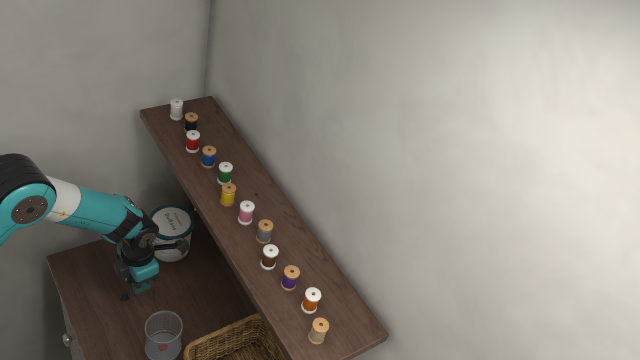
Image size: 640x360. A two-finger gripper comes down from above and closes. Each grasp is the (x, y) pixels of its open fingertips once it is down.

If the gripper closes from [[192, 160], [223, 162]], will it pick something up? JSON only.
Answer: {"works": true}

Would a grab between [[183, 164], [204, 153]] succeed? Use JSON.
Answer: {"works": false, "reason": "slips"}

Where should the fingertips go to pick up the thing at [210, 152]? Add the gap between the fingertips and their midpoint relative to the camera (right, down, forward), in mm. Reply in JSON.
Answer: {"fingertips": [[197, 159], [219, 162]], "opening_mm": 46, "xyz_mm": [-235, -40, 1179]}

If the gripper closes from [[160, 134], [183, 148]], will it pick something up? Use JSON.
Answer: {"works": false, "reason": "finger_hits_object"}

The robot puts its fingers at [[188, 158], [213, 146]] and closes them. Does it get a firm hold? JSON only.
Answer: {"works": false, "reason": "slips"}

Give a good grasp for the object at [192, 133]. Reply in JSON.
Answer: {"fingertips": [[181, 144], [203, 145]]}

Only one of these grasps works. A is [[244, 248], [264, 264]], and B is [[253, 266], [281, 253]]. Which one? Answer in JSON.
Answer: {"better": "B", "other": "finger_hits_object"}

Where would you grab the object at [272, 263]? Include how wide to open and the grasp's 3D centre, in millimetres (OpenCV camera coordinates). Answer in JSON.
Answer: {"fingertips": [[256, 257], [281, 263]], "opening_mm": 47, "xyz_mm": [-94, 148, 1027]}

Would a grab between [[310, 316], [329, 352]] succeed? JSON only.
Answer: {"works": true}

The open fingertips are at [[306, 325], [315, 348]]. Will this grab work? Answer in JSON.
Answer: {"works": true}

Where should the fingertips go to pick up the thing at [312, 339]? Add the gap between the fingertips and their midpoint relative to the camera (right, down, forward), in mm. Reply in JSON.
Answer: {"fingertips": [[303, 329], [330, 340]], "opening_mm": 49, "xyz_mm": [-4, 260, 940]}

